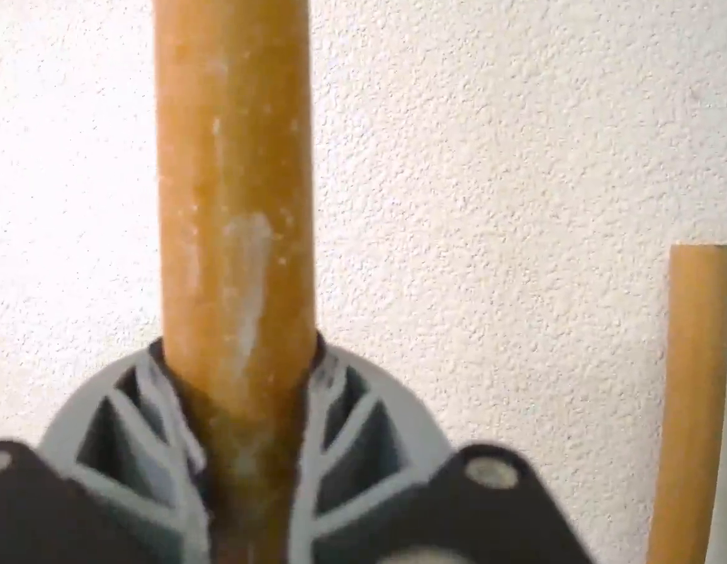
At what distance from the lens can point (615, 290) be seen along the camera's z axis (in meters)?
0.37

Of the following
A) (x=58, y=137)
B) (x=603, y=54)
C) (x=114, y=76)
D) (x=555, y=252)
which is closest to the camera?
(x=603, y=54)

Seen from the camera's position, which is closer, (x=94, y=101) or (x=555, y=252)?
(x=555, y=252)

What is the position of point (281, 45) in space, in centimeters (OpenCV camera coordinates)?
(-1.1, -3.3, 8.2)

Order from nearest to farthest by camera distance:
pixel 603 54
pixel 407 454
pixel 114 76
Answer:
pixel 407 454, pixel 603 54, pixel 114 76

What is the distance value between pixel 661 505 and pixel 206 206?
1.103ft

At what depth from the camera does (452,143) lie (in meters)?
0.38

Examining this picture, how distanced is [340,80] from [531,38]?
12.0cm

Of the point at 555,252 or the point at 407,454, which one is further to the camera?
the point at 555,252

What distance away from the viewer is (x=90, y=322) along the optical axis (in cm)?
52.2

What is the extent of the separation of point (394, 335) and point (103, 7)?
346mm

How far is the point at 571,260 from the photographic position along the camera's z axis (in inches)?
14.73

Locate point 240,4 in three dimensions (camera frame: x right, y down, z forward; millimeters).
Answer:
(-16, -37, 78)

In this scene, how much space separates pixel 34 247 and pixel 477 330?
400mm

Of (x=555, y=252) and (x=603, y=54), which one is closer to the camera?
(x=603, y=54)

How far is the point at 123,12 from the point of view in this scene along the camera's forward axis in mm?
440

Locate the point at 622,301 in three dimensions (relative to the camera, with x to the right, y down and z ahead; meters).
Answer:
(0.148, 0.013, 0.370)

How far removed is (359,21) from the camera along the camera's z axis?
381mm

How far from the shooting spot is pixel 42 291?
0.54 m

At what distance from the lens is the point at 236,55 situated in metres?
0.08

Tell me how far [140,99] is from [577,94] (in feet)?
1.03

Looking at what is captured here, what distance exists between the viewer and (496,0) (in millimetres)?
352

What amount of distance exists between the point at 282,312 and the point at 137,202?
42.4 centimetres
